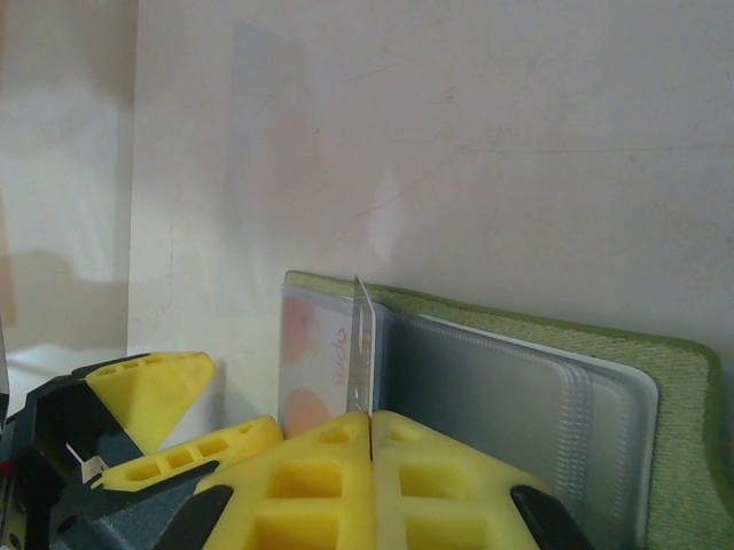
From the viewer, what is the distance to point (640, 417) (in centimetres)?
8.1

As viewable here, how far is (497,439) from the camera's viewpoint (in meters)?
0.106

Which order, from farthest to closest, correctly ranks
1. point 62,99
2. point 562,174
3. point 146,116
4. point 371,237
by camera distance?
point 62,99
point 146,116
point 371,237
point 562,174

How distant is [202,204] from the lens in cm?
30.3

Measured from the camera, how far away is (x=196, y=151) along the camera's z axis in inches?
12.31

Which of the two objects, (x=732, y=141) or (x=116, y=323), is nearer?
(x=732, y=141)

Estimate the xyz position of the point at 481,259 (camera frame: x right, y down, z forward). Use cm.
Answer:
(3.0, -0.4, 11.5)

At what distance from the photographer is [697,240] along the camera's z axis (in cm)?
7.7

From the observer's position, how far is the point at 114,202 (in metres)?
0.560

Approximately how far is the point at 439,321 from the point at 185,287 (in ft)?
0.875

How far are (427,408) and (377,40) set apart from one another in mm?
118

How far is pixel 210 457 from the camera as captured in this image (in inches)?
6.22

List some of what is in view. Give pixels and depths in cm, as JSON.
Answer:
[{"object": "credit card", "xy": [364, 345], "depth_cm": 13.8}]

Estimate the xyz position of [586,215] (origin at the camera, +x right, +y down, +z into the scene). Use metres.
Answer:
(0.046, -0.012, 0.093)

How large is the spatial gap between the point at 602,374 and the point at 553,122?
5.4 centimetres

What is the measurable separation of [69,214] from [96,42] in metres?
0.203

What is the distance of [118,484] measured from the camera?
0.473 feet

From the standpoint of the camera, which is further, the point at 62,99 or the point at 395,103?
the point at 62,99
